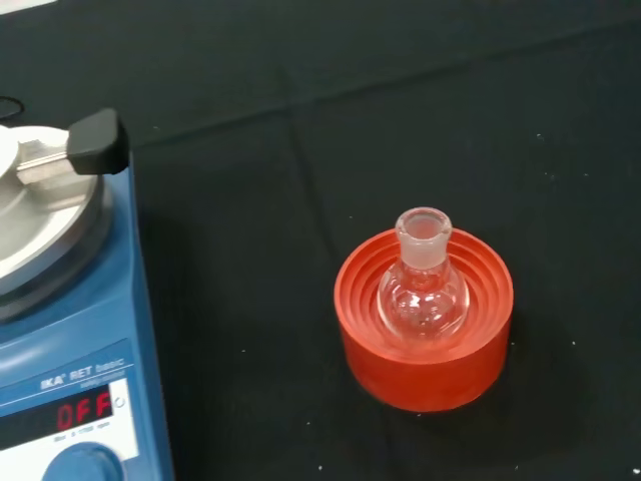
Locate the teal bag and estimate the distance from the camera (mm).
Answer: There isn't a teal bag in this view.
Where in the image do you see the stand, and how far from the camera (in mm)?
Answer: (426,367), 300mm
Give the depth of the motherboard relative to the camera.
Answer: I can't spot any motherboard.
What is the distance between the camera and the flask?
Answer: around 316mm
